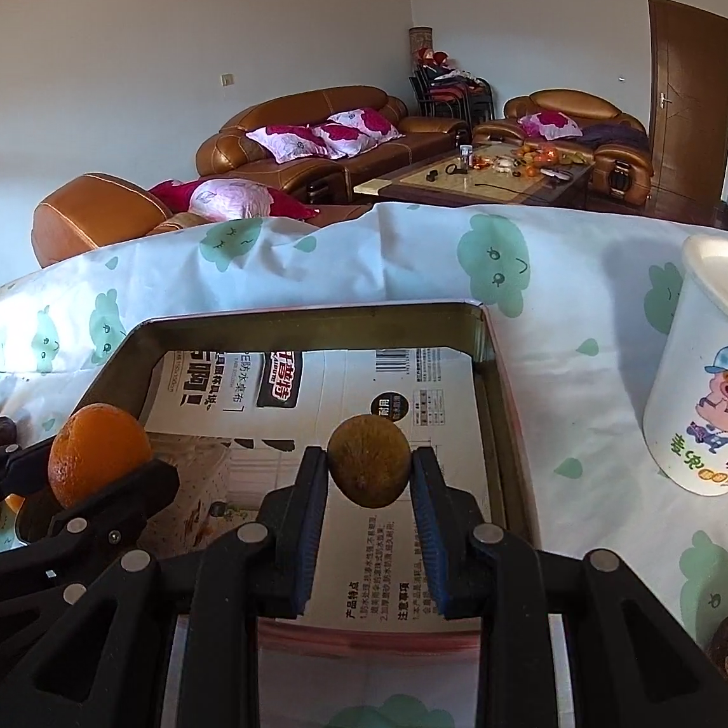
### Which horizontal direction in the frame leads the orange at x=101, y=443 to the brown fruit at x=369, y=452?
Right.

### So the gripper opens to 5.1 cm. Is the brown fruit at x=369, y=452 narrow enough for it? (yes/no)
Yes.

